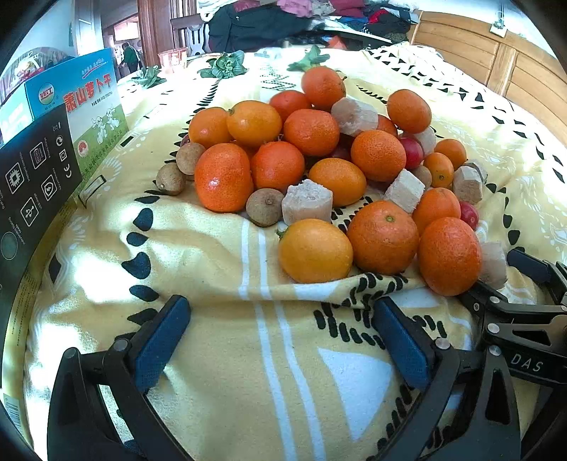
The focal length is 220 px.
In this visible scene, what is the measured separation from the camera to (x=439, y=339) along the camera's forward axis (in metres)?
0.061

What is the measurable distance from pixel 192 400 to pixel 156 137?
0.254 m

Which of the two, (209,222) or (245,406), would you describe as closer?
(245,406)

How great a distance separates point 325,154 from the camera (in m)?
0.157

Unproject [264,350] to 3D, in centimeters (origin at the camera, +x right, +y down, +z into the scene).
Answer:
(-0.7, 4.5, 7.8)

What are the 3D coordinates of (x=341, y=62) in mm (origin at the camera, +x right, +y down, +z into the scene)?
(238, -717, 661)

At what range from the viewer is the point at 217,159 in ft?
0.401

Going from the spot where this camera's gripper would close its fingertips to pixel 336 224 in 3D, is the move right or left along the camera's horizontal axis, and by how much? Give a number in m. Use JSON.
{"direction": "right", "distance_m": 0.034}

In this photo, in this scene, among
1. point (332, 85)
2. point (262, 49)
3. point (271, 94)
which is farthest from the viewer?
point (262, 49)

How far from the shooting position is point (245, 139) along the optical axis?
14.0 centimetres

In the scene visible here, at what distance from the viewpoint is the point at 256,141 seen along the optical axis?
142 mm

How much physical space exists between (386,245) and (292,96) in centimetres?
14.4

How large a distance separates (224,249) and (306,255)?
0.046m

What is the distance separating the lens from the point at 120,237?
0.355 ft

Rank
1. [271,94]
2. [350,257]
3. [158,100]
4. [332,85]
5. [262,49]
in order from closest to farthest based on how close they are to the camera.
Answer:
[350,257] → [332,85] → [271,94] → [158,100] → [262,49]

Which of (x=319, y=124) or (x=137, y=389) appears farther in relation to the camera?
(x=319, y=124)

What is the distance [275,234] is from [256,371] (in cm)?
7.6

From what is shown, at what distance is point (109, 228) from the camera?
0.372 feet

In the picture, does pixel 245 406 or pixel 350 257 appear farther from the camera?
pixel 350 257

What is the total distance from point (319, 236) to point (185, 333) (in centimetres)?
7.6

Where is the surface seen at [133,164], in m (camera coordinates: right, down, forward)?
(-0.148, -0.071, 0.168)

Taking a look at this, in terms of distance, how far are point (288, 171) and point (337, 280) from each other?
3.14 inches

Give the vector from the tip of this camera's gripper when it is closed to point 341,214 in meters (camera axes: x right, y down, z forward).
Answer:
(0.040, -0.050, 0.014)

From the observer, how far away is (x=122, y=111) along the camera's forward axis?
0.737 ft

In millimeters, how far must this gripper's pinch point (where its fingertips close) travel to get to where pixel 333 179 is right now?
81

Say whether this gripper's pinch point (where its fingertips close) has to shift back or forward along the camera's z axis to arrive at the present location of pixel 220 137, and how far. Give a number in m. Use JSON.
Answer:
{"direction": "forward", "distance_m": 0.020}

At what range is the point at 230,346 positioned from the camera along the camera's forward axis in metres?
0.079
